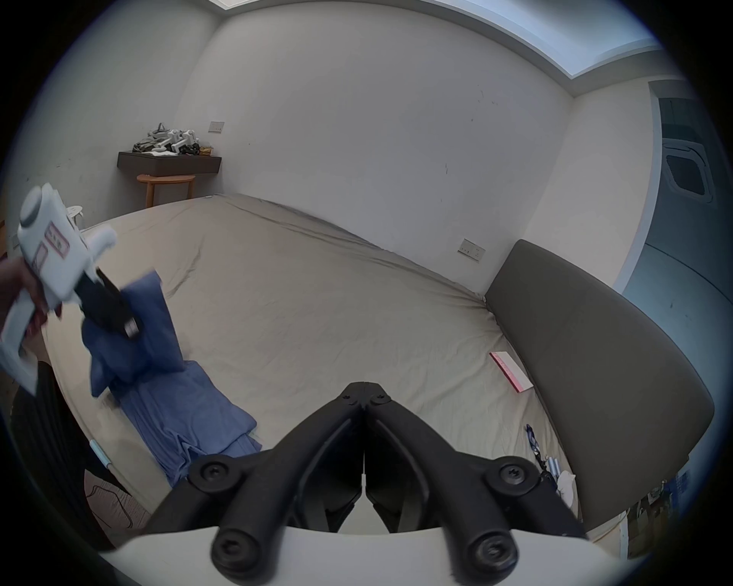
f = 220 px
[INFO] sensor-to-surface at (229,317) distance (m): 0.44
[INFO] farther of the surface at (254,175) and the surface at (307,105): surface at (254,175)
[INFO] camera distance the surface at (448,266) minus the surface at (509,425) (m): 0.94
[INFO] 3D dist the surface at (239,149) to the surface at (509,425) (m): 2.14
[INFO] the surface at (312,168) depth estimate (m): 1.24
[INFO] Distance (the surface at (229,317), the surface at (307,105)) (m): 1.43
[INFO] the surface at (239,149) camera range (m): 1.21
